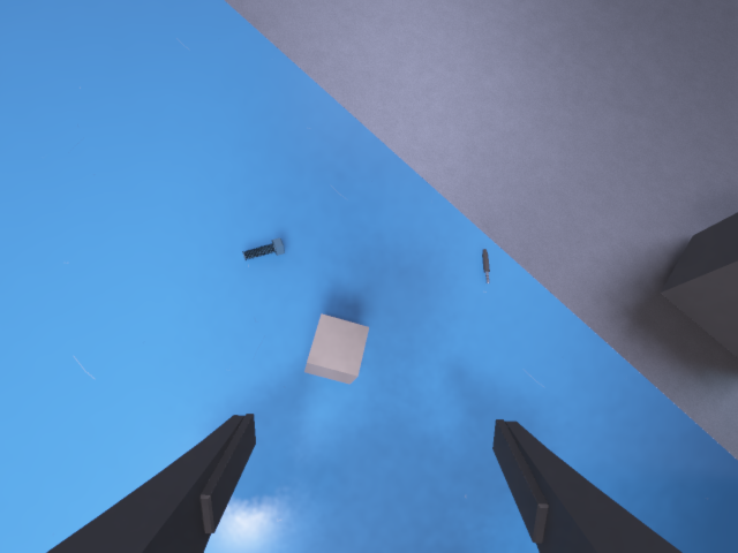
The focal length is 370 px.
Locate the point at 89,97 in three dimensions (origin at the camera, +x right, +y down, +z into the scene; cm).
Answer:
(-29.8, -19.1, 39.3)

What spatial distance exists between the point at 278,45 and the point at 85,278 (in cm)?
167.1

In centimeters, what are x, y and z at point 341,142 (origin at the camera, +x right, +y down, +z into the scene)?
(-3.2, -16.0, 43.9)

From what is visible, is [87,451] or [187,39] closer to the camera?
[87,451]

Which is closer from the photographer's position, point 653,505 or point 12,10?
point 653,505

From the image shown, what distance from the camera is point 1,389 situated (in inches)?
10.72

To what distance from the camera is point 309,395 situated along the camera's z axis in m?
0.314

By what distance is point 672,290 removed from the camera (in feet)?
4.713

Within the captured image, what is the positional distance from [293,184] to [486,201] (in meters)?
1.247

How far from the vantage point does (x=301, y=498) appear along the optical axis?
0.282 meters

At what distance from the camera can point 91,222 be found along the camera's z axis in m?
0.338

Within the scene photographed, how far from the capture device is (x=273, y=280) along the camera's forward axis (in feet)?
1.149

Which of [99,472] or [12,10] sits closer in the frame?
[99,472]

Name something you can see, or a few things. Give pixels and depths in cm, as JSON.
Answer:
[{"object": "bolt", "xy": [265, 249], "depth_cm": 35.0}, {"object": "block", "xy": [337, 349], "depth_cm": 29.3}, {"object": "plug", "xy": [486, 264], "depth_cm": 40.0}]

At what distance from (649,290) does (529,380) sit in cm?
147.4

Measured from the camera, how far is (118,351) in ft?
0.978

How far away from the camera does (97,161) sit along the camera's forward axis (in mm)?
364

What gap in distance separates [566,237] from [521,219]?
20.0 cm
